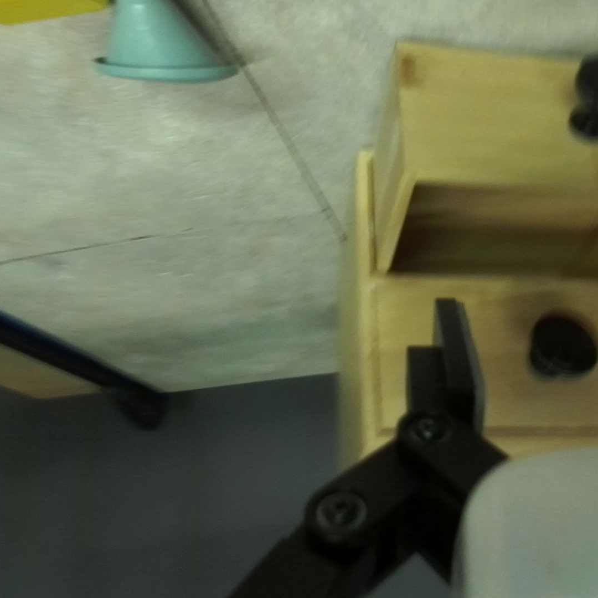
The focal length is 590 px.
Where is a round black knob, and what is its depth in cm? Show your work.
Position in the image: (565, 354)
Edge pixels: (531, 345), (596, 345)
Size in pixels = 596 - 531 = 65 px
Physical size ≈ 3.0 cm
Depth = focal length · physical size / size in pixels = 590 · 3.0 / 65 = 27.2 cm
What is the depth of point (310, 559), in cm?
9.1
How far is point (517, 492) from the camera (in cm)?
7.6
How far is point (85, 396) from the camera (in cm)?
75.7
